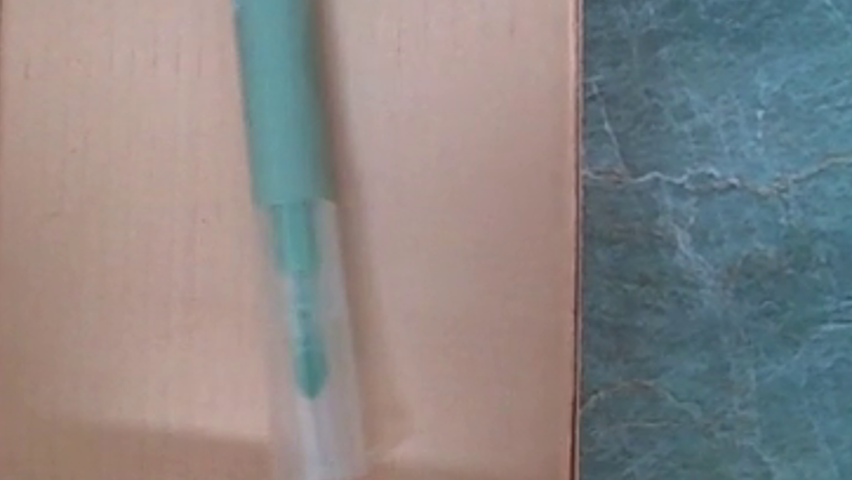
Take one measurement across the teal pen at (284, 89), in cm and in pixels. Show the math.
Actual size ≈ 1.1 cm
Edge pixels: (243, 94), (318, 86)
Size in pixels = √((318 − 243)² + (94 − 86)²) = 75 px
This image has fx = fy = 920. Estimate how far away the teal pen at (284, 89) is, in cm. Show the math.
Distance from the camera = focal length × actual size / size in pixels = 920 × 1.1 / 75 = 13.5 cm
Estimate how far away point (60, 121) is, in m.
0.15
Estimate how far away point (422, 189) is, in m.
0.13
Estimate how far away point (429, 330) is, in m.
0.13
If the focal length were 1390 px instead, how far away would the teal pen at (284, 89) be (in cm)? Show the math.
Distance from the camera = focal length × actual size / size in pixels = 1390 × 1.1 / 75 = 20.4 cm
